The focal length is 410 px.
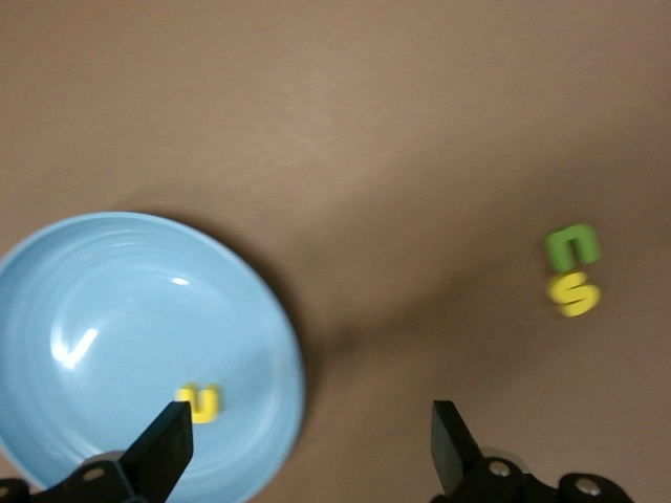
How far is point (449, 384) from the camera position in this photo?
250 mm

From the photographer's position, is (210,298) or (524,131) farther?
(210,298)

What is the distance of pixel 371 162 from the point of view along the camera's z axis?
0.752ft

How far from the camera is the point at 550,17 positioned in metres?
0.210

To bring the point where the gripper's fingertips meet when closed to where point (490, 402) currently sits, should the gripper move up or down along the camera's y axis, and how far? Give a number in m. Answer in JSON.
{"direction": "down", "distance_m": 0.029}

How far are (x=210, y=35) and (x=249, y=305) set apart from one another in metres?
0.152

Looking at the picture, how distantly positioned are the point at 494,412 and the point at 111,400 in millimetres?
243

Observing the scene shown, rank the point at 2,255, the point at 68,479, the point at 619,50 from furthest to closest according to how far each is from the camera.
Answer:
the point at 2,255
the point at 619,50
the point at 68,479

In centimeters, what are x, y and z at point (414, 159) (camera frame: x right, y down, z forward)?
(4.3, -5.4, 22.7)

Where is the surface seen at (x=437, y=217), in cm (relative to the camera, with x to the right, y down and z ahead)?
(5.7, -2.2, 23.3)

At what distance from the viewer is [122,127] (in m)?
0.234

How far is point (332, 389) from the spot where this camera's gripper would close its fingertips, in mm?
94

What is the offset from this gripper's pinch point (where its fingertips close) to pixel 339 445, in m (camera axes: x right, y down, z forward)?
(0.011, 0.061, 0.098)

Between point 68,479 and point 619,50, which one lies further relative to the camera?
point 619,50

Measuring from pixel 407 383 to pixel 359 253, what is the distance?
8.7cm

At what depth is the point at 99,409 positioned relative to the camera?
260mm

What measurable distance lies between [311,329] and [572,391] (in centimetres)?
16.4

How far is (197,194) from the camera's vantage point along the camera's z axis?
0.238 metres

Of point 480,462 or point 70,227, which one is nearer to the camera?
point 480,462

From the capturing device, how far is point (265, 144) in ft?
0.757

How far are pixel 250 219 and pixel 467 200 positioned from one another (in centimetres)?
12.6

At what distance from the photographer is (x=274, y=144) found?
0.230 m

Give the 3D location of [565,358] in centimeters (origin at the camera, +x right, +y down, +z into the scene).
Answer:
(13.7, 6.2, 24.3)

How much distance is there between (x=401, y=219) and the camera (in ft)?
0.767

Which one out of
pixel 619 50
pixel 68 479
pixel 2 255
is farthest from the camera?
pixel 2 255

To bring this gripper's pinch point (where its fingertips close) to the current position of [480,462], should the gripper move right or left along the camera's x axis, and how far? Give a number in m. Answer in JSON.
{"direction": "right", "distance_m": 0.049}

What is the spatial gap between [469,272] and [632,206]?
9.7 centimetres
